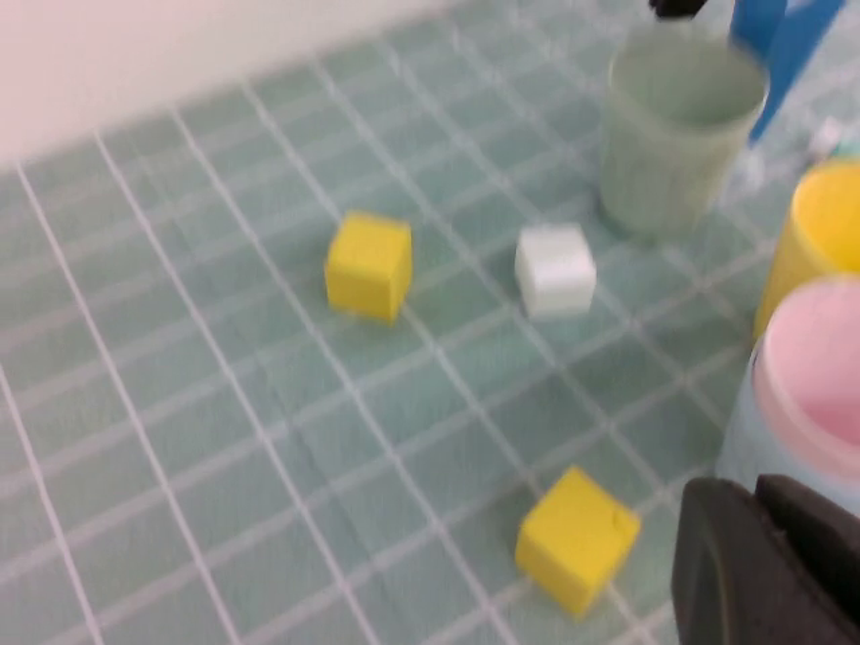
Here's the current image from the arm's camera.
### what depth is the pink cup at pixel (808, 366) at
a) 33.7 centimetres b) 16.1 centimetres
a)

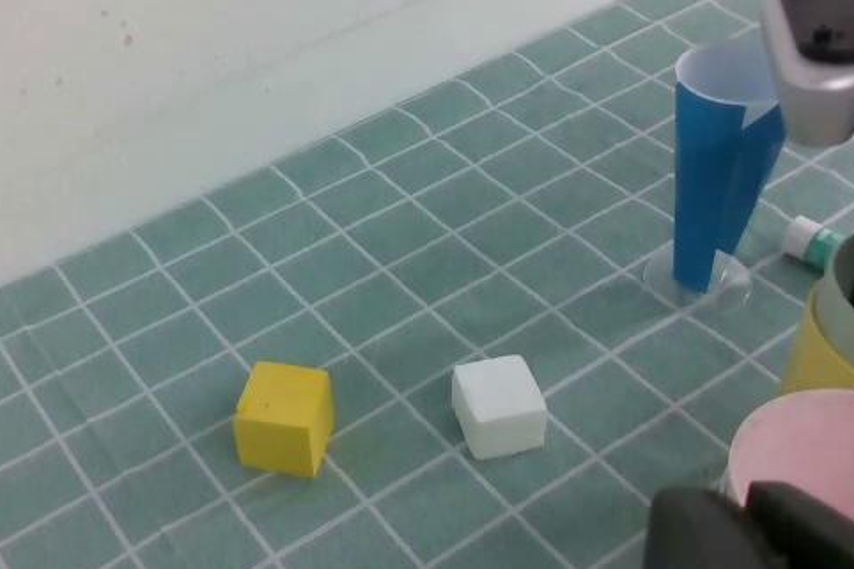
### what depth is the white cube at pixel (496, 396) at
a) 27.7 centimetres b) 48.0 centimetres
b)

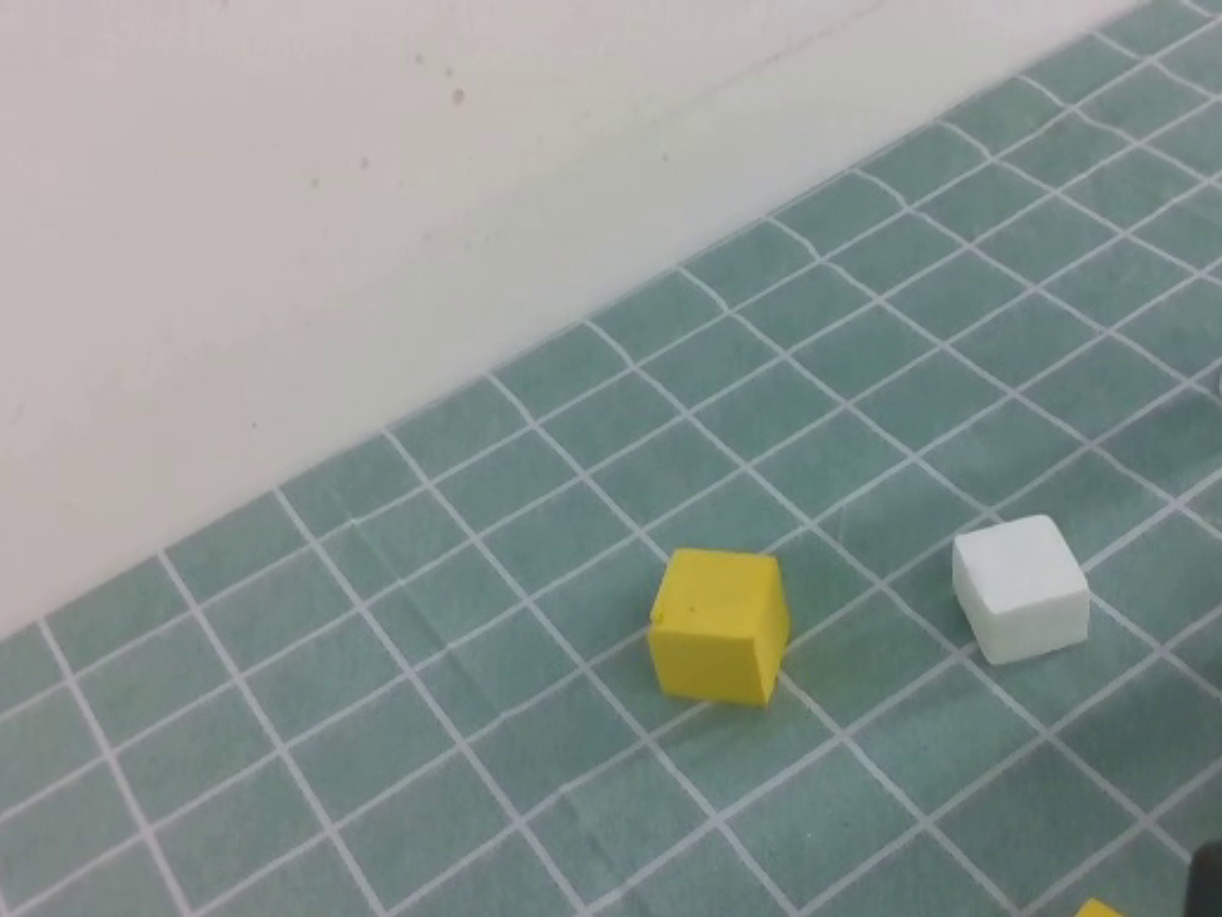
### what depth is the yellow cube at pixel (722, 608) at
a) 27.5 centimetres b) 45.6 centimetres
b)

